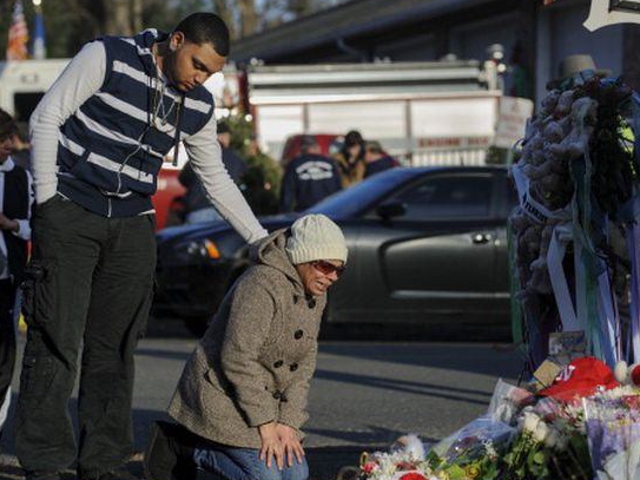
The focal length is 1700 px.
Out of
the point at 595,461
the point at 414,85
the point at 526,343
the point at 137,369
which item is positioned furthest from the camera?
the point at 414,85

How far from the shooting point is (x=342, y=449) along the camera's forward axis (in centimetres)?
797

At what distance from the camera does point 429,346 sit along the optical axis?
14645 mm

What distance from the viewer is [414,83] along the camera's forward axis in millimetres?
26040

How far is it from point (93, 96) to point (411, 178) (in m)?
8.44

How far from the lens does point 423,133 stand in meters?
26.3

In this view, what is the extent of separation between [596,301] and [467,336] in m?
9.05

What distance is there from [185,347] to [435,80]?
492 inches

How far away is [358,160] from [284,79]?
24.0 ft

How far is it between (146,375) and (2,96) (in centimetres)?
1441

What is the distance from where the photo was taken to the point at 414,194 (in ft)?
48.6

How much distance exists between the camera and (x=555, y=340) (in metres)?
6.84

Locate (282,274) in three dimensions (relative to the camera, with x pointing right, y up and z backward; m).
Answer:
(-0.15, -0.13, -6.62)

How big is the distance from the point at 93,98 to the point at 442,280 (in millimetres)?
8067

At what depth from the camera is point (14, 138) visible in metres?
8.51

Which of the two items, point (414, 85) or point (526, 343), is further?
point (414, 85)

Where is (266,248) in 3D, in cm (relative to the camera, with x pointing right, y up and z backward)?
(-21, -3, -669)

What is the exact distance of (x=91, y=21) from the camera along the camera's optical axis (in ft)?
154

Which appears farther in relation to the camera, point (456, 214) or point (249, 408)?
point (456, 214)

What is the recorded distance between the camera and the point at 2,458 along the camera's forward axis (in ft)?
26.8

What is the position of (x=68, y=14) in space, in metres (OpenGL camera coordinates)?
(-6.99, 6.27, -47.17)

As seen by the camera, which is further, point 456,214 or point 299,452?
point 456,214

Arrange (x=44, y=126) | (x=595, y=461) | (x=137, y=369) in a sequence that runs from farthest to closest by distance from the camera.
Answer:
(x=137, y=369) > (x=44, y=126) > (x=595, y=461)
